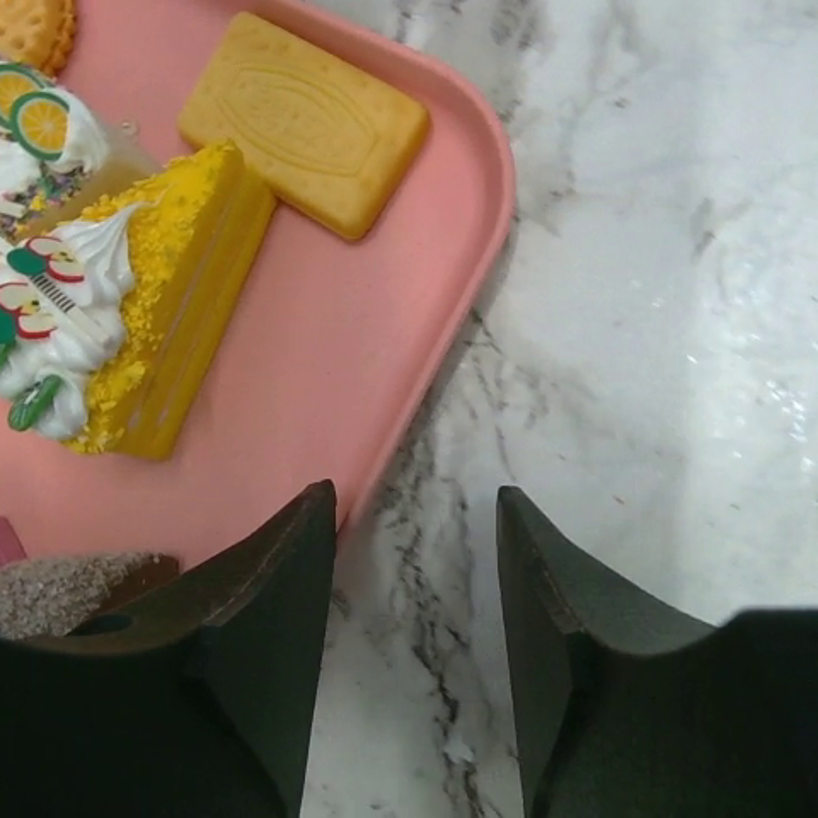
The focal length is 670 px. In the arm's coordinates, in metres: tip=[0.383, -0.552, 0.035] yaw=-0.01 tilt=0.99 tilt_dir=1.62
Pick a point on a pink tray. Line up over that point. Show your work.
Pink tray: at (341, 333)
Spot straight below the gripper: (424, 501)
Offset right in the picture: about -0.020 m
Offset up in the picture: about 0.042 m
Picture right, in the arm's axes = (cos(yaw), sin(yaw)) = (cos(-0.01), sin(-0.01)) = (1.000, -0.010)
Picture up, in the arm's axes = (-sin(yaw), cos(yaw)) = (0.010, 1.000)
Move = offset right * picture right + offset up * picture up = -0.020 * (1.000, -0.010) + 0.042 * (0.010, 1.000) = (-0.020, 0.042) m
Target = tip + move = (0.383, -0.552) + (-0.020, 0.042) = (0.363, -0.510) m
Distance to move = sqrt((-0.020)^2 + 0.042^2) = 0.047 m
Lined up before moving (within 0.02 m)? 0.047 >= 0.02, so no
